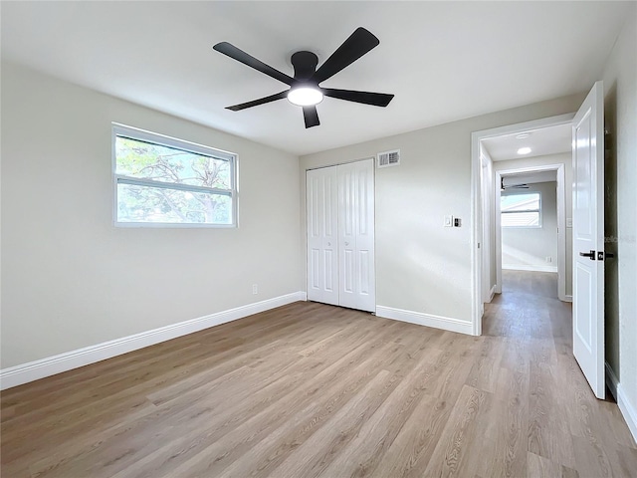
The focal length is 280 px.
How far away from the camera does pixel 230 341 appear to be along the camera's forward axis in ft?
9.87

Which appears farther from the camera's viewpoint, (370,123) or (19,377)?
(370,123)

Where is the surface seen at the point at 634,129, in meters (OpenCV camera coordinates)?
(1.76, -0.61, 1.59)

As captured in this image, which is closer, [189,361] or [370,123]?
[189,361]

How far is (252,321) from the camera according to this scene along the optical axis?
3674 mm

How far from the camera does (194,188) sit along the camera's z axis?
3.34 meters

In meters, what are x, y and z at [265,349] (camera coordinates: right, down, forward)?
(-0.52, 1.08, 2.80)

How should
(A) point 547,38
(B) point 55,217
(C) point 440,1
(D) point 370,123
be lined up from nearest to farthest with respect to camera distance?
(C) point 440,1 < (A) point 547,38 < (B) point 55,217 < (D) point 370,123

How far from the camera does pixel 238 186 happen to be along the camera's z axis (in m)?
3.80

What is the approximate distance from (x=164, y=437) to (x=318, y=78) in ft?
7.76

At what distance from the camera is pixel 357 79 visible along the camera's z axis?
233 centimetres

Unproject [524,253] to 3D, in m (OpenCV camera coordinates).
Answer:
(5.77, 0.40, 7.99)

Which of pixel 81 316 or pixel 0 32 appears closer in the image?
pixel 0 32

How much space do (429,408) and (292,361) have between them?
3.85 feet

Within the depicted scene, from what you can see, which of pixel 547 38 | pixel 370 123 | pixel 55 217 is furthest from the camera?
pixel 370 123

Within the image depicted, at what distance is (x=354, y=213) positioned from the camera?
162 inches

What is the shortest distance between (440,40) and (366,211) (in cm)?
231

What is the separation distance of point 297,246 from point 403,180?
2015mm

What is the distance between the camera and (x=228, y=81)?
2.35 metres

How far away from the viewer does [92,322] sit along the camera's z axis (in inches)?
99.3

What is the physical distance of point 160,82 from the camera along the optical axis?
2377 millimetres

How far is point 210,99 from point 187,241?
1.53 metres

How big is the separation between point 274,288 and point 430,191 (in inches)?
101
